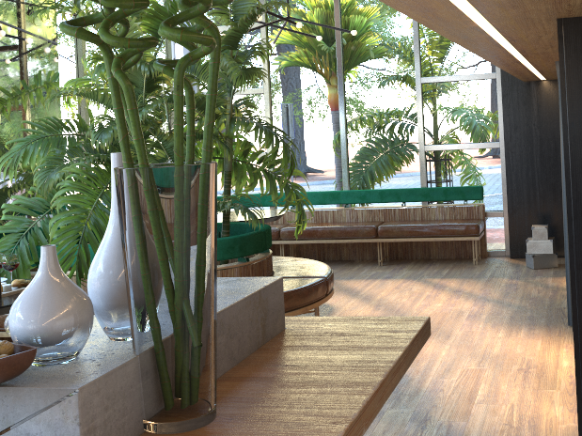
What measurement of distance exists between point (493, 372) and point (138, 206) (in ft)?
13.7

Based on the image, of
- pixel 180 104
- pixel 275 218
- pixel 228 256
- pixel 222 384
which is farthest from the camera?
pixel 275 218

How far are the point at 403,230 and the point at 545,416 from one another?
16.3 feet

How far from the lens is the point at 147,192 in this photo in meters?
1.63

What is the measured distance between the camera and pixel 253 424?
172 centimetres

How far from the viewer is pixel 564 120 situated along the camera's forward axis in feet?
10.9

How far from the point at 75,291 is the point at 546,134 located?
27.0ft

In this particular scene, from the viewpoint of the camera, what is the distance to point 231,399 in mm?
1887

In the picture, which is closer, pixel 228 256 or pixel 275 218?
pixel 228 256

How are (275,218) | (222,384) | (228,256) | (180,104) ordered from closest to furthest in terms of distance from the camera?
(180,104) < (222,384) < (228,256) < (275,218)

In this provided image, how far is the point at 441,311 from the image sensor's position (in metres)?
7.17

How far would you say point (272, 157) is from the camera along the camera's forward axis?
22.2 ft

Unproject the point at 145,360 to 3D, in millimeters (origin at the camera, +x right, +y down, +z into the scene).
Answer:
(-276, 270, 1696)

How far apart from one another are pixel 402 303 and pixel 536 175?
275 centimetres

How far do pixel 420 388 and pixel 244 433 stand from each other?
368cm

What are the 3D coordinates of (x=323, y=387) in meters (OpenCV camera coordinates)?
(0.08, 0.37, 1.91)

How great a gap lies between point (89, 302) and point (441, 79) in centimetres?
843

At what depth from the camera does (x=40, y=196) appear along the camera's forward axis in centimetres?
690

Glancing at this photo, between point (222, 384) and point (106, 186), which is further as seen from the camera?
point (106, 186)

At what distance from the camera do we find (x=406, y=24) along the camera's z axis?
9785 millimetres

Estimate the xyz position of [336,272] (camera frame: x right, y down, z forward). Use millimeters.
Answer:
(511, 598, 9459)

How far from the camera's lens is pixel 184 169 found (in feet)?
5.36
